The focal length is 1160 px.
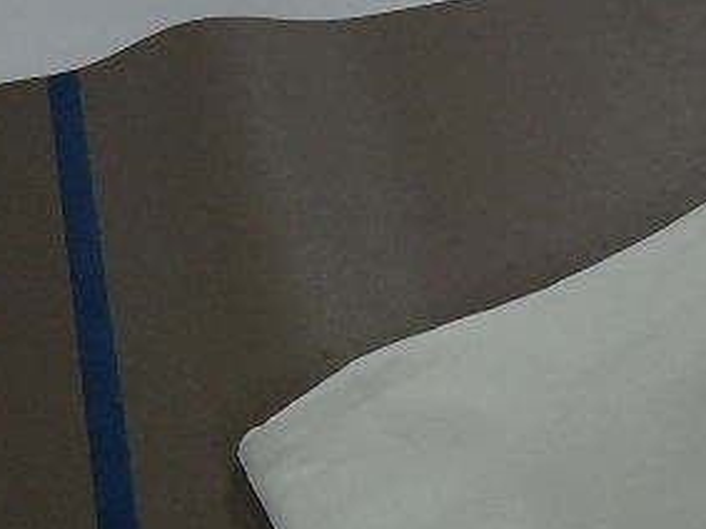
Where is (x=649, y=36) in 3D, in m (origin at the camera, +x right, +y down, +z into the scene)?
(0.103, -0.080, 0.396)

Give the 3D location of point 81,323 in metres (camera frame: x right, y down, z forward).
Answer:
(-0.077, 0.017, 0.343)

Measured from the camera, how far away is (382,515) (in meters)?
0.30

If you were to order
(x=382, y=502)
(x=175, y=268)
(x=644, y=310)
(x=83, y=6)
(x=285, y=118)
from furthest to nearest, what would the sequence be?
(x=83, y=6), (x=285, y=118), (x=175, y=268), (x=644, y=310), (x=382, y=502)

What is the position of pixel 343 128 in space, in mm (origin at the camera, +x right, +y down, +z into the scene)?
(-3, -44, 380)

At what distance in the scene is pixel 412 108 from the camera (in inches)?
15.10

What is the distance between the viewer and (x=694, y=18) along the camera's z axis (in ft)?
1.31

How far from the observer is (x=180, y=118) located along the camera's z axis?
1.268 feet

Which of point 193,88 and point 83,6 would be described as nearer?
point 193,88

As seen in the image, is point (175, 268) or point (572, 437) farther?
point (175, 268)

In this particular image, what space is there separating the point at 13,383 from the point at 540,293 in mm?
149

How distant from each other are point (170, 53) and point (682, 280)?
0.19 m

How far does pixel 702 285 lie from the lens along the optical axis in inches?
13.09

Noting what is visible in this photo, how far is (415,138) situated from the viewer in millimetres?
375

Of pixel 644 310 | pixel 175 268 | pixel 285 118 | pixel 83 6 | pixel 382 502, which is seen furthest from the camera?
pixel 83 6

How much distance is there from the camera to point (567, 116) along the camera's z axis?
37.7 cm

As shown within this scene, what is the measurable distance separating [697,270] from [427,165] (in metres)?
0.09

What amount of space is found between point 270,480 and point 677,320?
0.12 metres

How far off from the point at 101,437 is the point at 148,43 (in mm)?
149

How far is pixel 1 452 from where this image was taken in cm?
32.1

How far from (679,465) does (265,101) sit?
0.18m

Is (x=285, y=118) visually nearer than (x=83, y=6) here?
Yes

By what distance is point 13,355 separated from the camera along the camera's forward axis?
1.110ft
